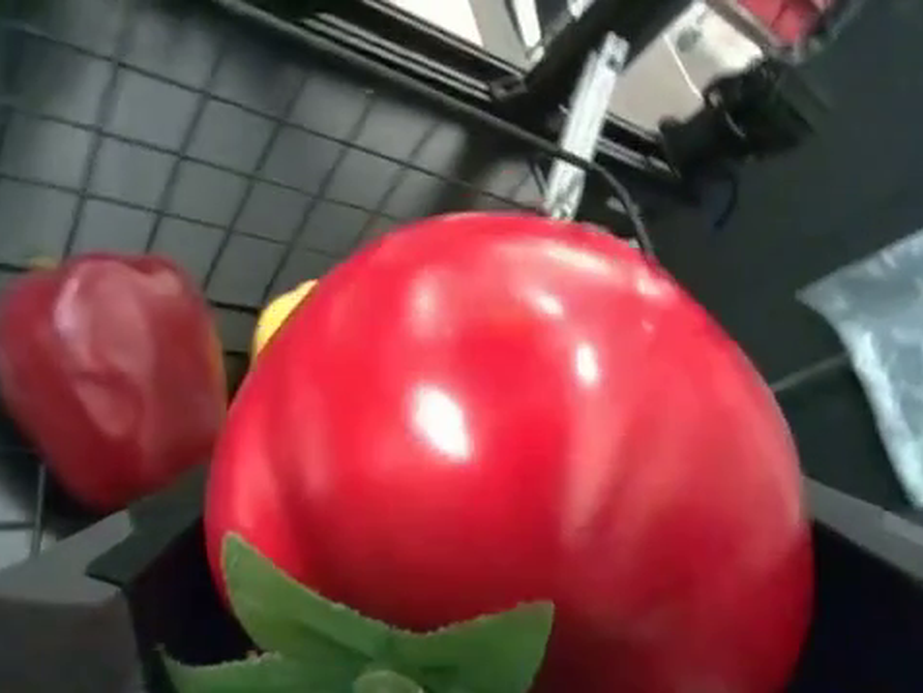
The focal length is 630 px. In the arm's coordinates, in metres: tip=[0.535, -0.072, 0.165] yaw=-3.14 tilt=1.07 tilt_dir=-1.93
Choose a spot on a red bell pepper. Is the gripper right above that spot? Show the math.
Red bell pepper: pixel (103, 347)
Where the gripper would land: (210, 633)
Gap right in the picture: about -0.064 m
Gap up in the picture: about 0.067 m
Picture right, in the arm's axes = (cos(yaw), sin(yaw)) = (cos(-3.14), sin(-3.14)) = (-1.000, -0.002)
Picture up, in the arm's axes = (-sin(yaw), cos(yaw)) = (0.002, -1.000)
Move = gap right * picture right + gap up * picture up = -0.064 * (-1.000, -0.002) + 0.067 * (0.002, -1.000) = (0.064, -0.067) m
New position = tip + move = (0.535, -0.072) + (0.064, -0.067) = (0.599, -0.139) m
Length of the move = sqrt(0.064^2 + (-0.067)^2) = 0.093 m
Lined up (within 0.02 m)? 0.093 >= 0.02, so no
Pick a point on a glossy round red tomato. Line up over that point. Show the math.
Glossy round red tomato: pixel (507, 442)
Where the gripper would land: (210, 633)
Gap right in the picture: about -0.028 m (measured in the arm's xy plane; from this camera angle, the point appears right of the landing spot)
Gap up in the picture: about -0.020 m (measured in the arm's xy plane; from this camera angle, the point appears above the landing spot)
Picture right, in the arm's axes = (cos(yaw), sin(yaw)) = (cos(-3.14), sin(-3.14)) = (-1.000, -0.002)
Picture up, in the arm's axes = (-sin(yaw), cos(yaw)) = (0.002, -1.000)
Move = gap right * picture right + gap up * picture up = -0.028 * (-1.000, -0.002) + (-0.020) * (0.002, -1.000) = (0.028, 0.020) m
New position = tip + move = (0.535, -0.072) + (0.028, 0.020) = (0.563, -0.052) m
Length of the move = sqrt(0.028^2 + 0.020^2) = 0.034 m
Lined up already (within 0.02 m)? 0.034 >= 0.02, so no
